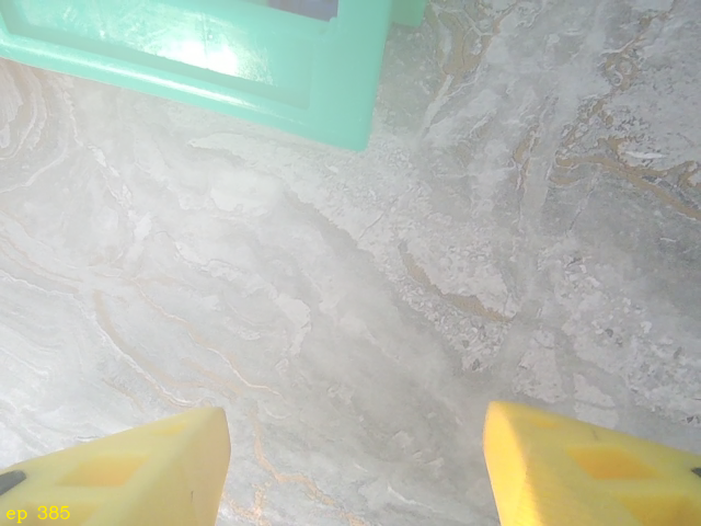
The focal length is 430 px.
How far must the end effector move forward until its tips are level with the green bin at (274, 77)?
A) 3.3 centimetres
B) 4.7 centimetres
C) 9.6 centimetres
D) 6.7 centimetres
B)
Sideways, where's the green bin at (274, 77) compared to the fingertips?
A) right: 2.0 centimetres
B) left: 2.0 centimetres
B)
